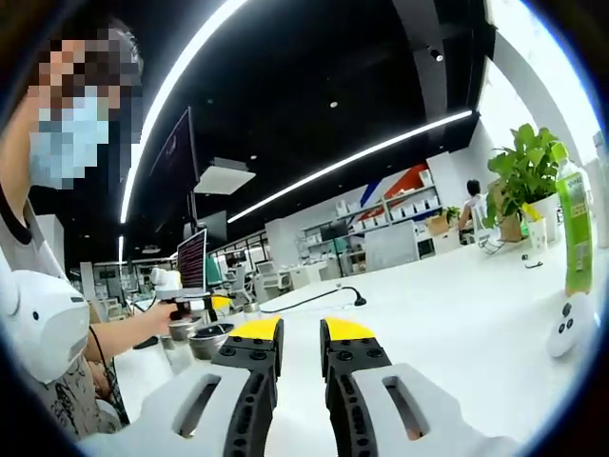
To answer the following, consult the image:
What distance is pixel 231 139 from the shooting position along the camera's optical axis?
284.5cm

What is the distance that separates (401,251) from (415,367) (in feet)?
4.292

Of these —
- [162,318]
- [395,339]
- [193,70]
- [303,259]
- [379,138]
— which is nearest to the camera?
[395,339]

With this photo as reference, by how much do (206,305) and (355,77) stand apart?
2918 mm

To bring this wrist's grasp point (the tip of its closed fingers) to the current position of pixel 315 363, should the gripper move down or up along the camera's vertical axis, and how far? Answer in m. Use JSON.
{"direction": "down", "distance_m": 0.162}

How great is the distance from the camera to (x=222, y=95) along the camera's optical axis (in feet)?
6.462

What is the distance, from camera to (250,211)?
507.7 centimetres

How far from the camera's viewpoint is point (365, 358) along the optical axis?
0.217ft

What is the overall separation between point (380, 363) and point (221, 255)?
5.475 m

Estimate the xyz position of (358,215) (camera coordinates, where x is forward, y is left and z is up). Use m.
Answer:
(5.370, -1.531, 0.333)

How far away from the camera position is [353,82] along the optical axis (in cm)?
217.0

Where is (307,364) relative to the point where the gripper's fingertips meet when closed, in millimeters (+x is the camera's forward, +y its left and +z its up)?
(144, 3, -166)

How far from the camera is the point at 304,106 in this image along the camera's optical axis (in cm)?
254.6

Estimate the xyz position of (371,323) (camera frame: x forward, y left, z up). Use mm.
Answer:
(376, -147, -204)

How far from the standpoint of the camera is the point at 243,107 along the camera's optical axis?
2.276 meters

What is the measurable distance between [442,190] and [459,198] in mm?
472

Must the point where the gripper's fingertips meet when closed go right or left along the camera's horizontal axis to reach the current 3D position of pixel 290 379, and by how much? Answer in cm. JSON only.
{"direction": "left", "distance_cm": 2.9}

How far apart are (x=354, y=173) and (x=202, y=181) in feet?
12.062

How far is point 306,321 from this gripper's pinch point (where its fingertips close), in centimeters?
43.3

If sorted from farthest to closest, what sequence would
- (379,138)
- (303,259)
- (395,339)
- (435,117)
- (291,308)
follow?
(303,259), (379,138), (435,117), (291,308), (395,339)

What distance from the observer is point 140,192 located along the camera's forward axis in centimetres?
312.3

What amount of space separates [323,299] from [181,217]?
4.746 meters

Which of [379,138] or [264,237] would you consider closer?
[379,138]

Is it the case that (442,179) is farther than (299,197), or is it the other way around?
(299,197)

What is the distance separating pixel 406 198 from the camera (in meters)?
4.609

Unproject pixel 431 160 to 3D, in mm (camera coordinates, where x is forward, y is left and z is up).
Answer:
(4212, -3343, 1745)

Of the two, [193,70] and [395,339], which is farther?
[193,70]
